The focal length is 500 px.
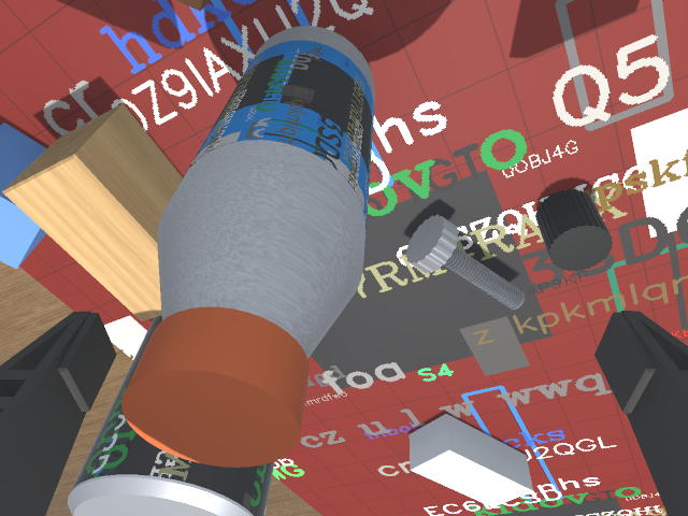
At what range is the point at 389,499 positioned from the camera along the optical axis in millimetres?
406

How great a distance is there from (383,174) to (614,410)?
21.6 cm

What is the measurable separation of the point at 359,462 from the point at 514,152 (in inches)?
10.39

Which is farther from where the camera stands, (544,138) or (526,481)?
(526,481)

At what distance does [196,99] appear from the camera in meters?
0.193

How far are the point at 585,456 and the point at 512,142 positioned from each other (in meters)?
0.251

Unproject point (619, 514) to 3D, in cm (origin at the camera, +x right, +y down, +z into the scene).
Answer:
(21.5, 20.0, 39.3)

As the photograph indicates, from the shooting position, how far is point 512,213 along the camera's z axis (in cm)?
21.6

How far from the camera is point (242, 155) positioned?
106 mm

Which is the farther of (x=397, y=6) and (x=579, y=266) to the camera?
(x=579, y=266)

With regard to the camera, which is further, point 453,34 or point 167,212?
point 453,34

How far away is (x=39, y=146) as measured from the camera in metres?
0.210

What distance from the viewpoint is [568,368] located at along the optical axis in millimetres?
281

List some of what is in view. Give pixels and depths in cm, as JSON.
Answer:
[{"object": "cube", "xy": [11, 215], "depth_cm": 19.2}, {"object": "cap", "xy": [573, 230], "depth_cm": 19.0}, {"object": "block", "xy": [104, 203], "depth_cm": 17.7}, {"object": "bottle", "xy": [259, 255], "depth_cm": 9.3}, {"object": "bolt", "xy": [440, 249], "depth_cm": 20.4}]

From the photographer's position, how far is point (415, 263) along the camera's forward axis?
21.2 centimetres

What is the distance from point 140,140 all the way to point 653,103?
19.2 centimetres

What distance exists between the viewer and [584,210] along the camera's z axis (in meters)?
0.195

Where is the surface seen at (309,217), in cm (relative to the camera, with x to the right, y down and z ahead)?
(-0.7, -0.8, 10.0)
